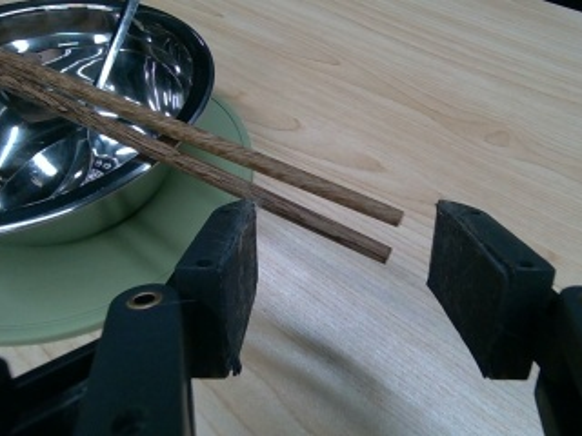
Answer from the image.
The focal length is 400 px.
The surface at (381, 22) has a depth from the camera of 11 in.
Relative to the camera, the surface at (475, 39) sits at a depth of 10 in.
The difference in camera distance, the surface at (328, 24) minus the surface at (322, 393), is 6 in.
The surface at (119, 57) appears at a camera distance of 7 in.
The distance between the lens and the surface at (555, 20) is 11 in.
